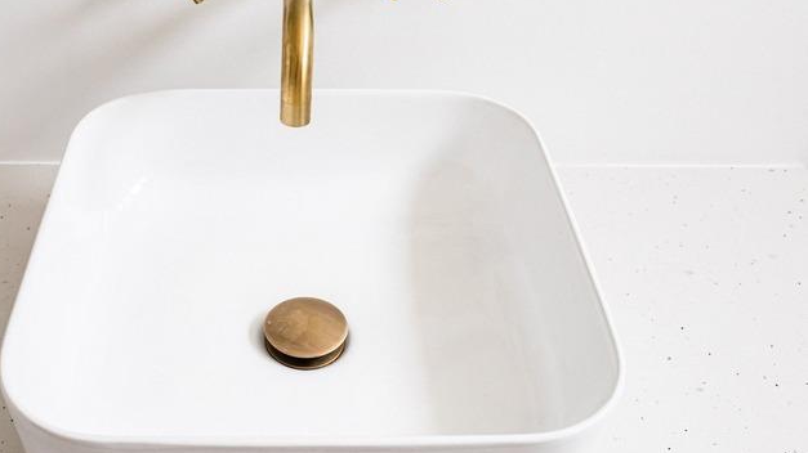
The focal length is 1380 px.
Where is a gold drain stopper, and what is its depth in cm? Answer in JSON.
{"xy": [306, 332], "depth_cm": 103.8}
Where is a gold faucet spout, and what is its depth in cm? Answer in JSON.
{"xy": [298, 16], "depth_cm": 102.0}
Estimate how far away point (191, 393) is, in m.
1.009
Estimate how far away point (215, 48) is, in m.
1.187
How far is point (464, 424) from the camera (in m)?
0.999
